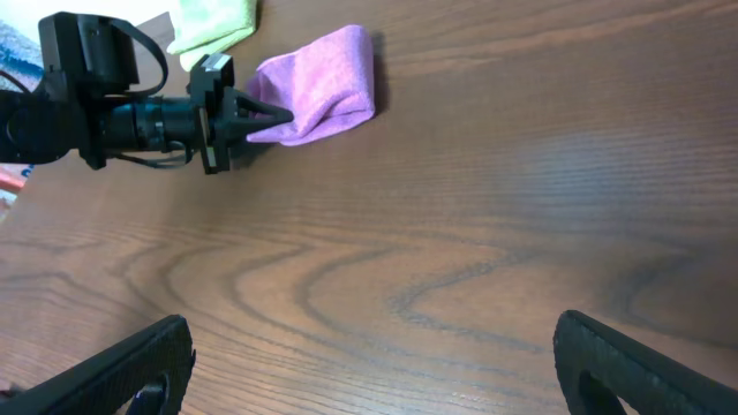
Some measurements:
how far to the cloth seen at (314, 81) from gripper tips in each direction
Answer in a sentence. -> It needs 5.5cm to the left, 2.8cm up and 33.0cm forward.
